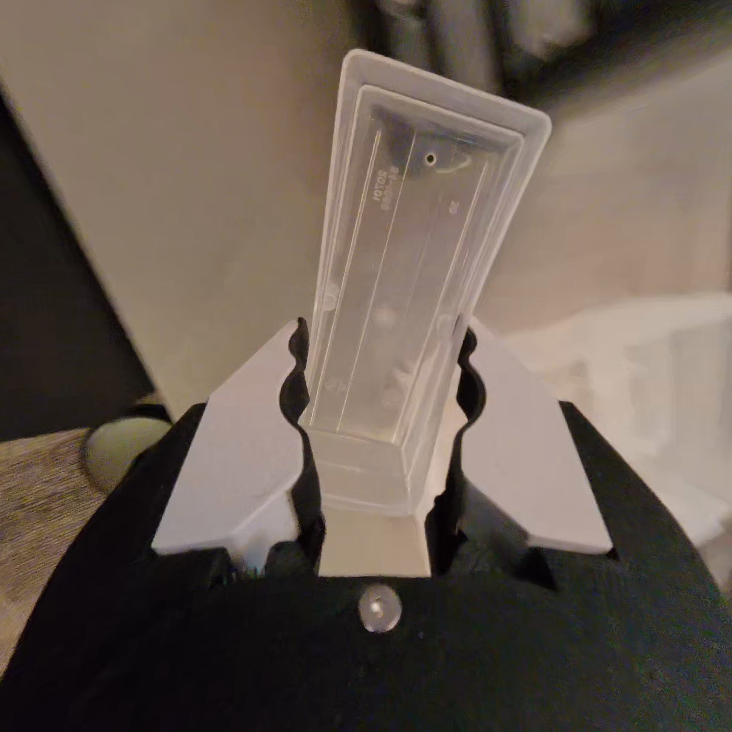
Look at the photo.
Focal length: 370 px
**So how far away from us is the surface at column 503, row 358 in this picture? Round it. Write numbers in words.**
eleven centimetres

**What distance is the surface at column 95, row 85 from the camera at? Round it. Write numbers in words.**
twenty centimetres

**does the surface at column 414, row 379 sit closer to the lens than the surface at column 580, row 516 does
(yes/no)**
no

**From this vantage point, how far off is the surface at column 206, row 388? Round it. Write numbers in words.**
twenty-six centimetres

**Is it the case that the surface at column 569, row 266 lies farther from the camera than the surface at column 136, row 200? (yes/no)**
yes

